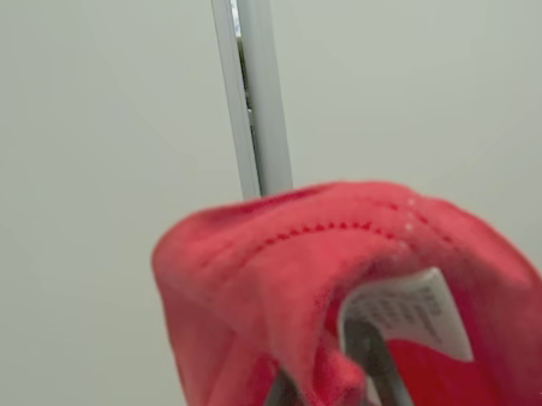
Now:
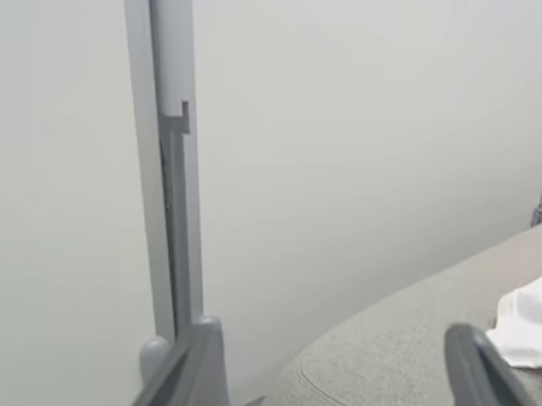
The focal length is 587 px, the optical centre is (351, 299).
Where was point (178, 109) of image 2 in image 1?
hidden
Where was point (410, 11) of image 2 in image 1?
[475, 182]
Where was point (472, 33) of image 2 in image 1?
[534, 181]
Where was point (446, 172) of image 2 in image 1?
hidden
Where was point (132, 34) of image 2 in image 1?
hidden
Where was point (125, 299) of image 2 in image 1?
out of view
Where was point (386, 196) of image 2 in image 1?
hidden
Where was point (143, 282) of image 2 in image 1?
out of view
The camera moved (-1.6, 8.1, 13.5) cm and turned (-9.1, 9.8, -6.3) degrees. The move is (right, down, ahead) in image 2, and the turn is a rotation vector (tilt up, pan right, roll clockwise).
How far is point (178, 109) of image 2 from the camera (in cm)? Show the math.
Match in image 1: hidden, so can't triangulate
Estimated depth ≈ 62.3 cm
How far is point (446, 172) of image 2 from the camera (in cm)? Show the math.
Match in image 1: hidden, so can't triangulate
Estimated depth ≈ 109.8 cm
